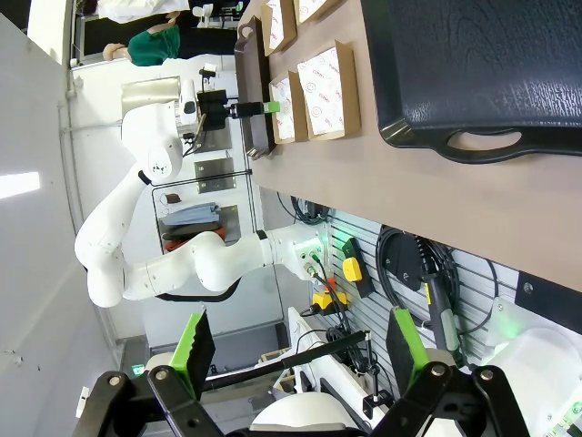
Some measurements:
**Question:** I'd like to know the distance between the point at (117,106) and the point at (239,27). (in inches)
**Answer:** 148.9 inches

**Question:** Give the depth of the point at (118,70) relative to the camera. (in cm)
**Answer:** 375.0 centimetres

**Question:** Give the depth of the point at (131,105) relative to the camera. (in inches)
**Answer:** 150.9 inches

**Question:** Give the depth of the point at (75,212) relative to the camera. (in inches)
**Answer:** 143.9 inches

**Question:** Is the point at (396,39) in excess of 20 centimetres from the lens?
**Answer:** Yes

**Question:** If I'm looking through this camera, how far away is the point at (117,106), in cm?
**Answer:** 382.5 centimetres

